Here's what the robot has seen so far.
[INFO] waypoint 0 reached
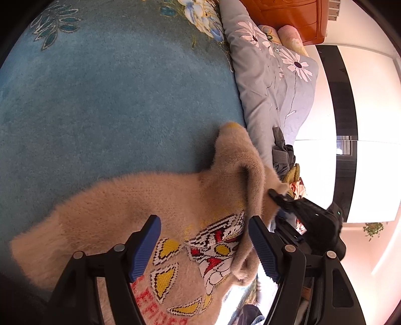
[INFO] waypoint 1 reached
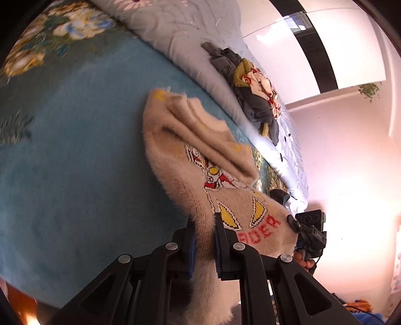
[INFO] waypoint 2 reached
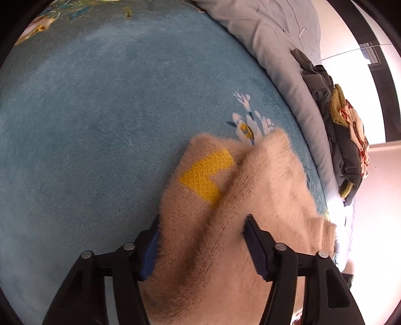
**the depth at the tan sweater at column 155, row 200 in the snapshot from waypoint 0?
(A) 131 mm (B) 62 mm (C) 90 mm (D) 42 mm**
(A)

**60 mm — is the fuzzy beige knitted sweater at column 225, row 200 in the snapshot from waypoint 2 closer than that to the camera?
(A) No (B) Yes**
(A)

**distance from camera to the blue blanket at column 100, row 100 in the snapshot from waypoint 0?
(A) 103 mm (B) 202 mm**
(A)

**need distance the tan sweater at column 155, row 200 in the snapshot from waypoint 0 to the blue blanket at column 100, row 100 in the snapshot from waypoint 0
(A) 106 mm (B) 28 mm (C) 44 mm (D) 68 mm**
(A)

